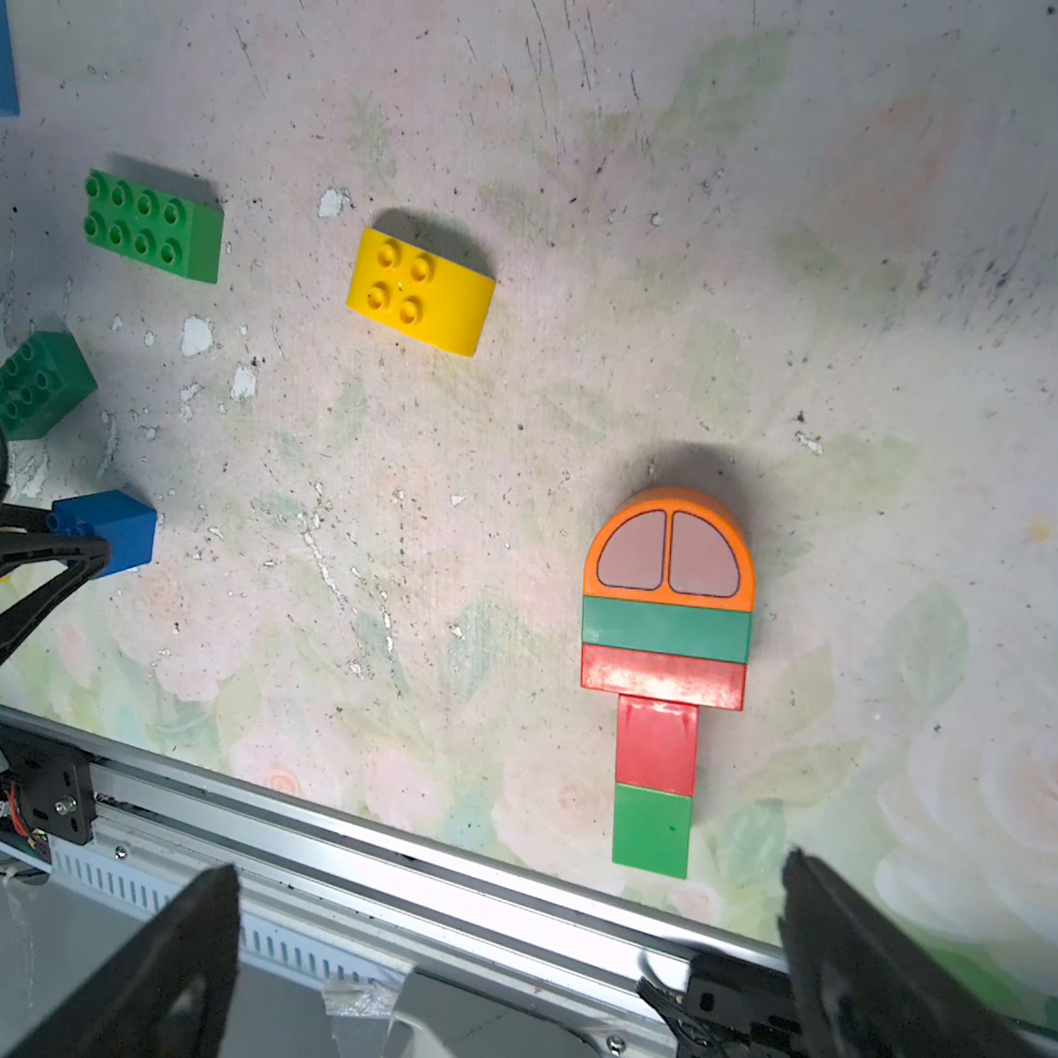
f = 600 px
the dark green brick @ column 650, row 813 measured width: 31 mm
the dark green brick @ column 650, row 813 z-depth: 253 mm
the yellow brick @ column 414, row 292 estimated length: 59 mm
